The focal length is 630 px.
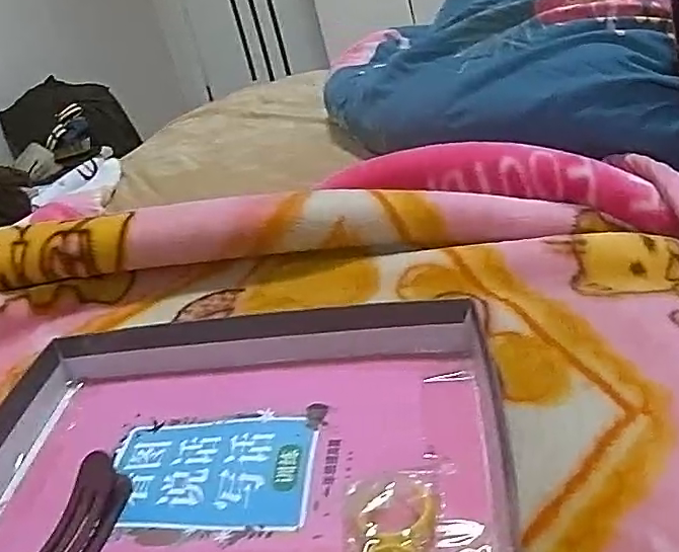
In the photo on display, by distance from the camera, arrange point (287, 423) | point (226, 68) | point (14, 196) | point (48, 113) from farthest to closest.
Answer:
point (226, 68) > point (48, 113) > point (14, 196) > point (287, 423)

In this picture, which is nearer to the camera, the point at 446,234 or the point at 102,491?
the point at 102,491

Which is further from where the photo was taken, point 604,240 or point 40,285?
point 40,285

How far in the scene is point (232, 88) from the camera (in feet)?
11.17

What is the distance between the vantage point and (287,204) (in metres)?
0.53

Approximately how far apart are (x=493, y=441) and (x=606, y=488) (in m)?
0.07

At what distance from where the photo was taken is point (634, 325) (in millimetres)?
390

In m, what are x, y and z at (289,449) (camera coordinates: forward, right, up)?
(0.333, -0.027, -0.095)

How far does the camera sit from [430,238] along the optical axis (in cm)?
51.6

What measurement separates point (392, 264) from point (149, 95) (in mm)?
2930

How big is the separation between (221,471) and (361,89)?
627 millimetres

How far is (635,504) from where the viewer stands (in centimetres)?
26.6

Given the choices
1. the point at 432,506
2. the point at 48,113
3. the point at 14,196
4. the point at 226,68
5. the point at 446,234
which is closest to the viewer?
the point at 432,506

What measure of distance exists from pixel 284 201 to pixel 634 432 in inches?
13.27

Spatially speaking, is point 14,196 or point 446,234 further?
point 14,196

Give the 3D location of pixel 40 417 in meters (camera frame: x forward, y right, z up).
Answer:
(0.391, -0.209, -0.094)

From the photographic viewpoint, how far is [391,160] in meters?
0.58

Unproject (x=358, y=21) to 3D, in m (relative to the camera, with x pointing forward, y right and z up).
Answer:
(2.544, 0.110, 1.110)

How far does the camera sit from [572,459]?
11.90 inches

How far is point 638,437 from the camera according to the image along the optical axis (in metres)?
0.30

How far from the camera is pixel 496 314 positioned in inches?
17.03

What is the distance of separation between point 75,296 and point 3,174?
131.6cm

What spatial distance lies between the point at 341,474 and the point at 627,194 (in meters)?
0.36
